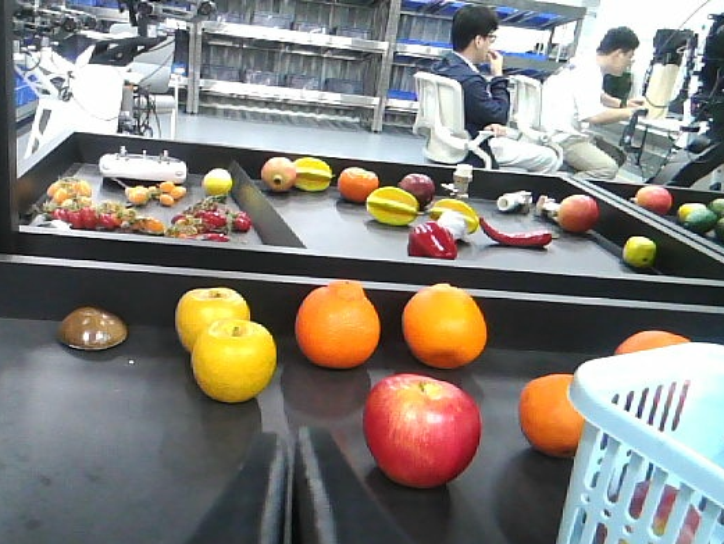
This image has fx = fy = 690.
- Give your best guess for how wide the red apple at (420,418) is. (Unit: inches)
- Something like 3.7 inches.
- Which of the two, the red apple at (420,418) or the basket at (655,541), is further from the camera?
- The more distant is the red apple.
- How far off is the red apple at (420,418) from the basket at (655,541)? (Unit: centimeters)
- Best guess: 18.3 centimeters.
